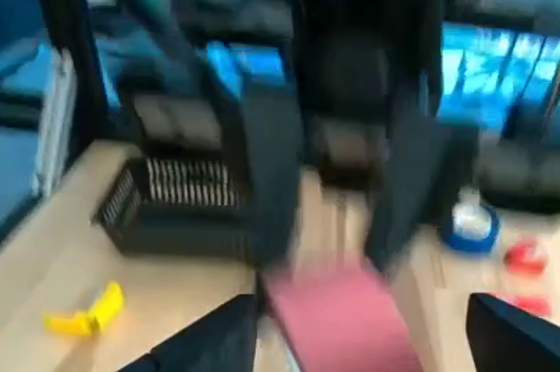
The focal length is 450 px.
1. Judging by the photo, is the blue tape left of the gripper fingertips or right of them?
right
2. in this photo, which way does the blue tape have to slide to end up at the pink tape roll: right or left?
left
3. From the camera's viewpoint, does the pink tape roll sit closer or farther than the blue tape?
closer
